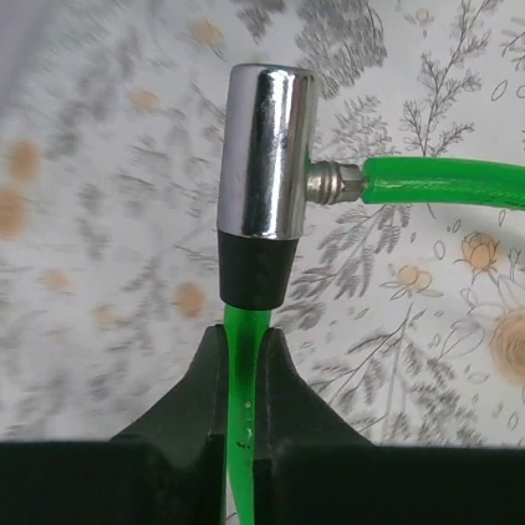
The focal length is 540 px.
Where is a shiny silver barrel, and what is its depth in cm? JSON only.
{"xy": [273, 95], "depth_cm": 11.7}
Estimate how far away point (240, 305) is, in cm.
13.3
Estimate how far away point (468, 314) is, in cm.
28.4
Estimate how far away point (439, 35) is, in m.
0.284
